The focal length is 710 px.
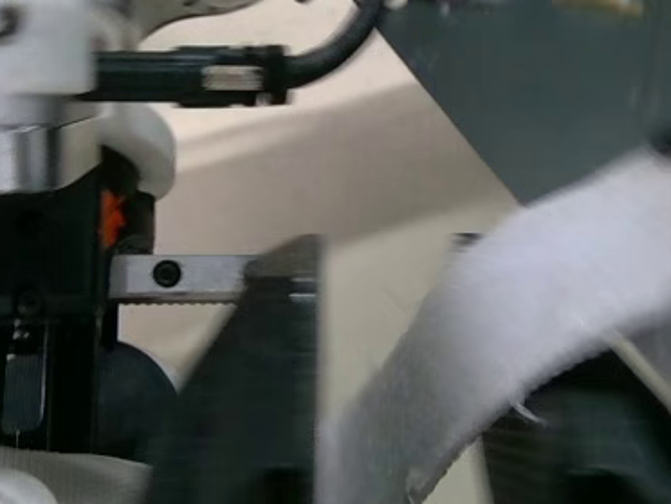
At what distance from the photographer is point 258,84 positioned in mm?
134

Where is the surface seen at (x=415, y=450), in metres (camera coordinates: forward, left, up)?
(0.072, -0.008, -0.020)

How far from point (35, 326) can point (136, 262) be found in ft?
0.081

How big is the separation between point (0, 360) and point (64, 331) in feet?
0.047

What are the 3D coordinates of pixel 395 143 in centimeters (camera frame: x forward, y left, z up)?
(32.5, -2.7, 5.0)

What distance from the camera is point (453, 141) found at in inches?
12.78

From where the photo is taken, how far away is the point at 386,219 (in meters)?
0.293

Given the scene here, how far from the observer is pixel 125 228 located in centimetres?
16.6

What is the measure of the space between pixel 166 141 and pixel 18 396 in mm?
71

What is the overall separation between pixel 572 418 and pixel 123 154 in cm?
13.0

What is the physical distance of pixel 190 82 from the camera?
0.129 meters

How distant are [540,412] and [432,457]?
0.013m

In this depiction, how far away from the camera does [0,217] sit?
14.1cm

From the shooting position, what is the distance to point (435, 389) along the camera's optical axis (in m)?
0.069

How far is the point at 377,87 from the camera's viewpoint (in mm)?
352

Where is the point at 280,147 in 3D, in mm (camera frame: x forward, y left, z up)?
(326, 26, 48)

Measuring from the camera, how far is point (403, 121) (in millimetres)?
334
